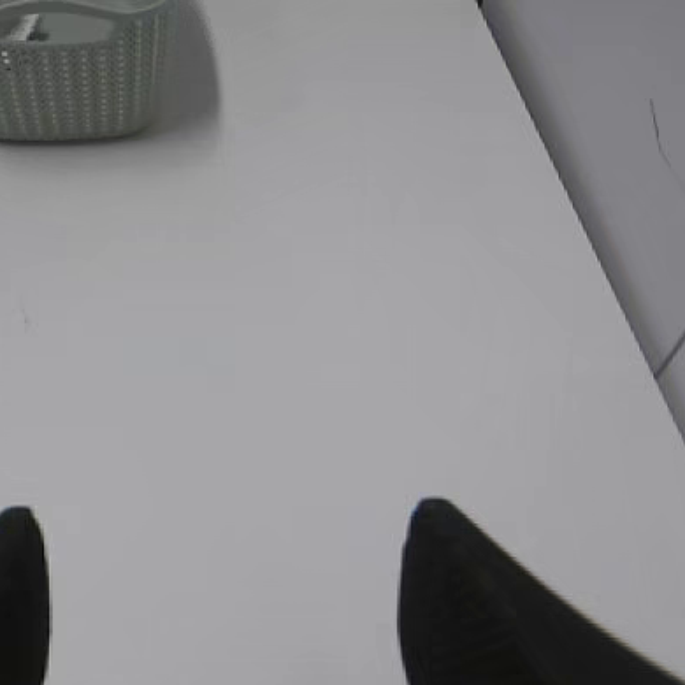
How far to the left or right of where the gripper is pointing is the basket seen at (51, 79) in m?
About 0.092 m left, I think.

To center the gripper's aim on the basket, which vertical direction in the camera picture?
The answer is up.

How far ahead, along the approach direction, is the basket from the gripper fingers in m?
Looks like 0.418 m.

